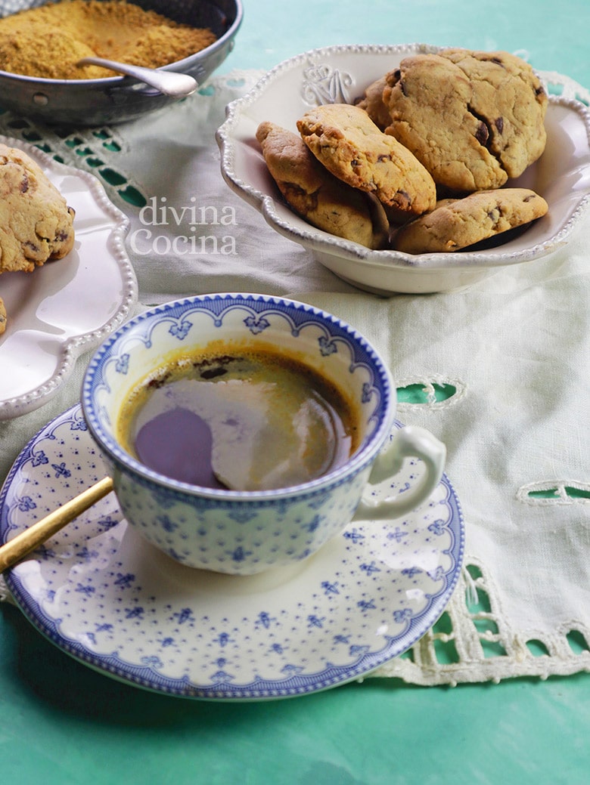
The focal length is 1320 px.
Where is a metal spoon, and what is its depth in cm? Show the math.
Pixel: (150, 76)
Edge pixels: (79, 60), (195, 88)
Size in the image = √((195 - 79)² + (88 - 60)²) = 119 px
Real size ≈ 5.2 cm
Depth = focal length · real size / size in the image = 1320 · 5.2 / 119 = 57.7 cm
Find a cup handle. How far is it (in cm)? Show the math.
Pixel: (392, 465)
Edge pixels: (372, 519), (431, 434)
Size in the image = √((431 - 372)² + (519 - 434)²) = 103 px
Real size ≈ 3.1 cm
Depth = focal length · real size / size in the image = 1320 · 3.1 / 103 = 39.7 cm
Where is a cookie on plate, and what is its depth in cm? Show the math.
Pixel: (467, 116)
Edge pixels: (384, 88), (544, 141)
Size in the image = √((544 - 384)² + (141 - 88)²) = 169 px
Real size ≈ 6.8 cm
Depth = focal length · real size / size in the image = 1320 · 6.8 / 169 = 53.1 cm
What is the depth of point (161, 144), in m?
0.608
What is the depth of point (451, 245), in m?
0.498
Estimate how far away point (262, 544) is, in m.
0.380
